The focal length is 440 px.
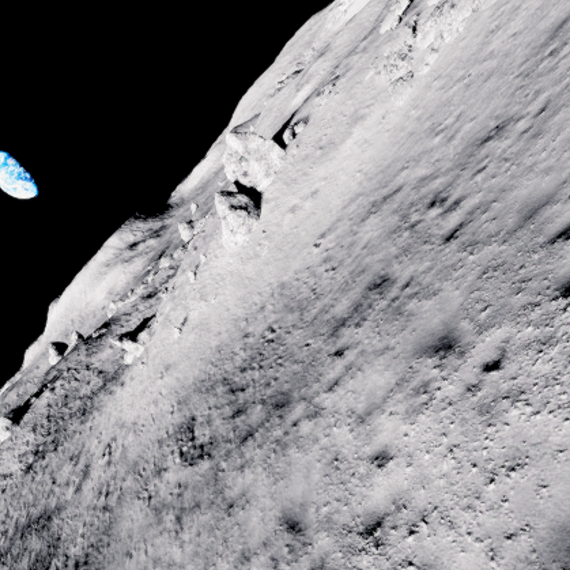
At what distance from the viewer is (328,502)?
7055 mm

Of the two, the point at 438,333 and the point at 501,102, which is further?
the point at 501,102

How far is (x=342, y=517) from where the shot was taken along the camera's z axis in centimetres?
649

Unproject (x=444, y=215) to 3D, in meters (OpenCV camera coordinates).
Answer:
(3.59, -1.52, 9.66)

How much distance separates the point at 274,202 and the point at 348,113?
579 cm

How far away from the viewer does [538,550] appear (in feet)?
11.4

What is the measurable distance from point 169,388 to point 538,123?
19.9m

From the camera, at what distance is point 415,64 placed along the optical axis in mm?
18023

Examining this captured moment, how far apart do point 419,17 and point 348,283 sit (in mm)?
14270

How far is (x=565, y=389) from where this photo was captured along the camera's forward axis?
4.12 m

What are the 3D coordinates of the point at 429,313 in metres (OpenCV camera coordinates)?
(2.62, 0.54, 7.63)

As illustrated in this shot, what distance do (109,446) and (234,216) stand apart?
14877 millimetres

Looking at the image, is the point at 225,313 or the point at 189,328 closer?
the point at 225,313

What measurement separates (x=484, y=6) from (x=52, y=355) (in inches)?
2909

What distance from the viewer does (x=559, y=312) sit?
187 inches

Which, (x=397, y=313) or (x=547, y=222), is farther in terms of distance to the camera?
(x=397, y=313)

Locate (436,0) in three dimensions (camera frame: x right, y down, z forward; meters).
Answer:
(6.24, -11.41, 18.64)

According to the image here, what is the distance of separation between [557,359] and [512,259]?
2275 millimetres

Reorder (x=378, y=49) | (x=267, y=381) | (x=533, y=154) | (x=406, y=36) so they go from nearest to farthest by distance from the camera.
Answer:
(x=533, y=154), (x=267, y=381), (x=406, y=36), (x=378, y=49)

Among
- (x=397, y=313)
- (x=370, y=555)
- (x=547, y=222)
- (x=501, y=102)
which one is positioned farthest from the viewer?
(x=501, y=102)

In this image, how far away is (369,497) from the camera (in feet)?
20.2

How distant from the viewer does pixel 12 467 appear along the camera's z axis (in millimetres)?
47610

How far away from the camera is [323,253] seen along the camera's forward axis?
16497mm
